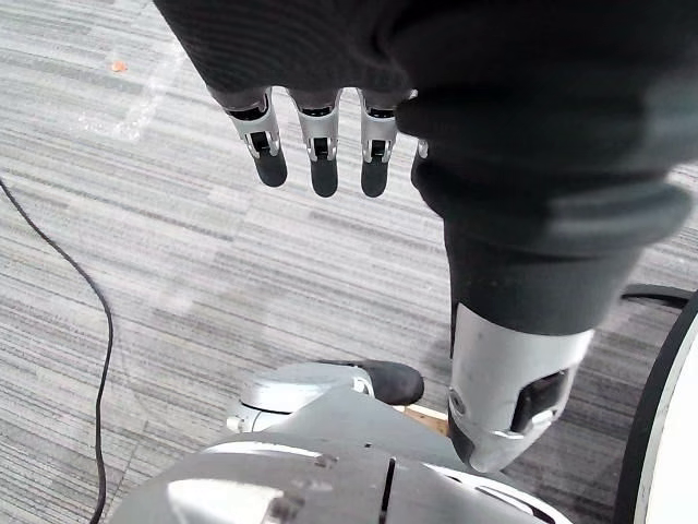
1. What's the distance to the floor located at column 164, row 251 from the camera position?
23.4in
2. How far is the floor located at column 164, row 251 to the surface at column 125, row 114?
13.0in
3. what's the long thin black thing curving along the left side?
a cable
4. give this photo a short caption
robot hand above a striped carpet
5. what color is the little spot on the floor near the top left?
the little spot is orange.
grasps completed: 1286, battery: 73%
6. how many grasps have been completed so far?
1286 grasps have been completed.
